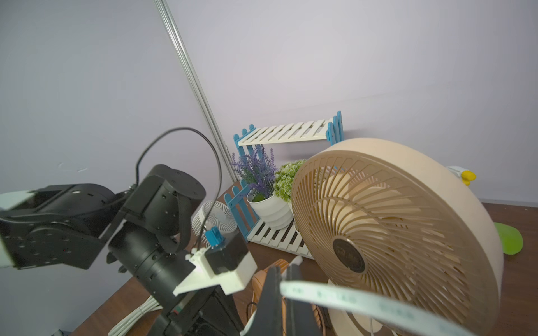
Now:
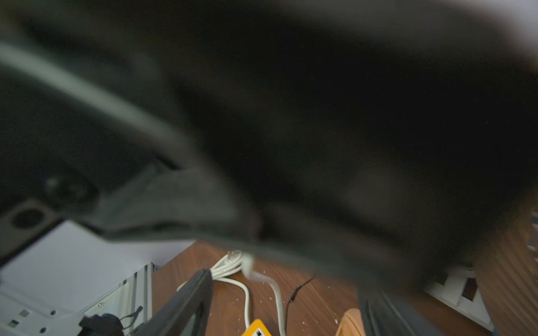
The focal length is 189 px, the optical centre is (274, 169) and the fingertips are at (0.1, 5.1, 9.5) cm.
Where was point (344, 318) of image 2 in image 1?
[253, 279]
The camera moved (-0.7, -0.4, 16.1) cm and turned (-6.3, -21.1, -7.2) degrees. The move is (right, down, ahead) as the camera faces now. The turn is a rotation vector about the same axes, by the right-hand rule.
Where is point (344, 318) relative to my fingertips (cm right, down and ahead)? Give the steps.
In image 1: (253, 279)
Lens distortion: small
With the camera's turn undone = (253, 279) rotated by (6.3, 21.1, 7.2) degrees = (311, 255)
Parallax in y = 255 - 318 = -63 px
Pixels from centre = 255 - 169 = 86 px
Depth = (focal length · move down - pixels from centre · move ahead) / parallax = (189 · (-0.4) - 86 · 16.1) / (-63) = (-75.6 - 1384.6) / (-63) = -1460.2 / (-63) = 23.2 cm
Right of the camera ≈ 8.5 cm
Down from the camera ≈ 17.2 cm
Offset = (right, down, depth) - fingertips = (8.5, 17.2, 23.2) - (0.1, 5.1, 9.5) = (8.4, 12.1, 13.7) cm
Between the fingers? no
